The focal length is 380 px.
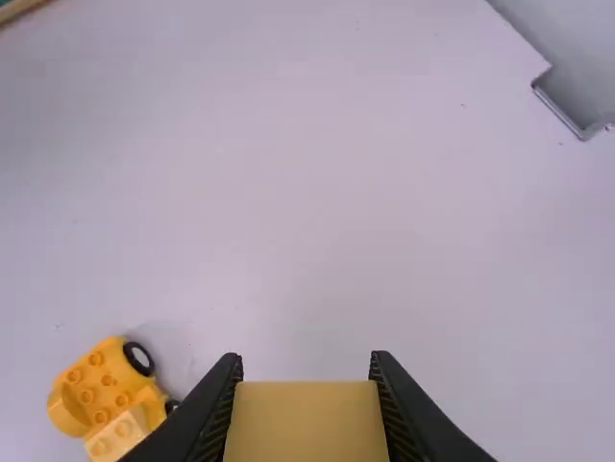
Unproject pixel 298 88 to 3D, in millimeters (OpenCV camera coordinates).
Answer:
(-9, -121, 310)

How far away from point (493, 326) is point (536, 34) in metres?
0.262

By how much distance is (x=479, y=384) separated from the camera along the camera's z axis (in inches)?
10.44

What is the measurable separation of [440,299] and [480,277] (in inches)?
1.41

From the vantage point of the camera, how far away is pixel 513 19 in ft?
1.110

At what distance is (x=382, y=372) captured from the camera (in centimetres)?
8.1

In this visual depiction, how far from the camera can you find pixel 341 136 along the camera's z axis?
30.2 centimetres

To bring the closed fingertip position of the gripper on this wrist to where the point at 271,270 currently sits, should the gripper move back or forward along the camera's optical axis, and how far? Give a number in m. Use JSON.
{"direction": "forward", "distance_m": 0.184}

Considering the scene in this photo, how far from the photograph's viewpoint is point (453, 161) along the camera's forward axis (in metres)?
0.300

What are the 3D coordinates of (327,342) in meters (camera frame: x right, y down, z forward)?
(0.013, 0.076, 0.269)

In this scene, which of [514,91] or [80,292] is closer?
[80,292]

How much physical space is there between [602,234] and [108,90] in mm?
410

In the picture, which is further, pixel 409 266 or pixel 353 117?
pixel 353 117

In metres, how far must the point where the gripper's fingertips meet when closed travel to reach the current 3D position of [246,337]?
0.184

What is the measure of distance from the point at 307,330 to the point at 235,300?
0.056 m

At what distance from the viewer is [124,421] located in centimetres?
21.9

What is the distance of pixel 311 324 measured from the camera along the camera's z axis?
0.892 ft

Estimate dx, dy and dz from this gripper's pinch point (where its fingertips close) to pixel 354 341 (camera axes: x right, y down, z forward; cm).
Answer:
(3.2, 4.1, 17.5)

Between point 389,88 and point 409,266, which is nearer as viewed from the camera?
point 409,266

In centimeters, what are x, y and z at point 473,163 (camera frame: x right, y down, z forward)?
(13.1, -5.8, 30.0)

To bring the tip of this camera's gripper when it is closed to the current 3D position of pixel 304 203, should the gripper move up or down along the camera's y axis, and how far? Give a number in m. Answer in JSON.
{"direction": "up", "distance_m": 0.059}

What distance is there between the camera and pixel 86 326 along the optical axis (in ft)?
0.882

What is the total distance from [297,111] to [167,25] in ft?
0.451

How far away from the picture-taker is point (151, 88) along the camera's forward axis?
1.009ft

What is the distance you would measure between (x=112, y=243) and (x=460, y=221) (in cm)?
26.5
